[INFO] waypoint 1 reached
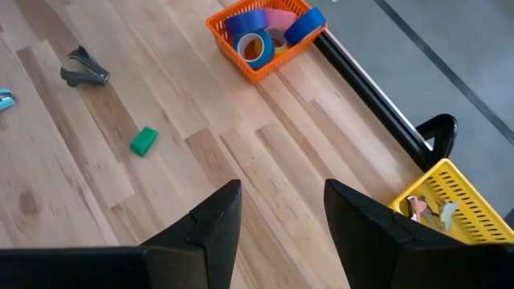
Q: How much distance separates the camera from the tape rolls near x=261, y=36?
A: about 0.373 m
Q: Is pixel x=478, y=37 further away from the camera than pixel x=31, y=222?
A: yep
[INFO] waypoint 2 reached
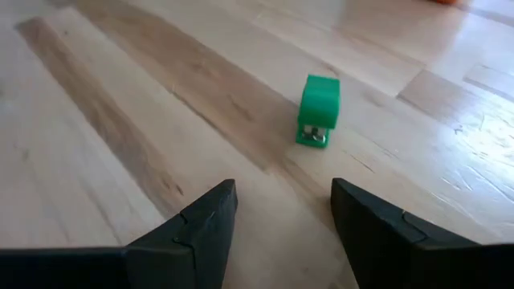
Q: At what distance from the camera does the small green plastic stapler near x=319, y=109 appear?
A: about 0.104 m
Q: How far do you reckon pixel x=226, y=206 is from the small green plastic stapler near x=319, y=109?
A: about 0.051 m
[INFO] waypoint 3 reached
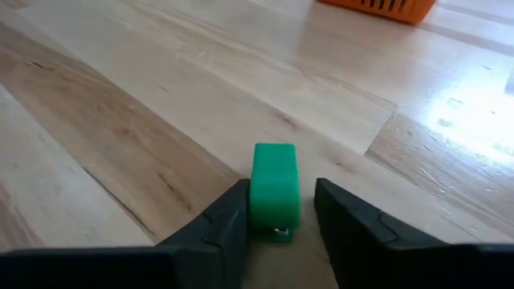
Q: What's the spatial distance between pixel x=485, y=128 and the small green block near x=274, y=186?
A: about 0.120 m
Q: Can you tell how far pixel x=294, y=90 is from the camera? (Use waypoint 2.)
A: about 0.129 m
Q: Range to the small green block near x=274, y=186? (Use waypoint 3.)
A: about 0.088 m
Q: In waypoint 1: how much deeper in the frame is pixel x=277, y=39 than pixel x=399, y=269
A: about 0.357 m
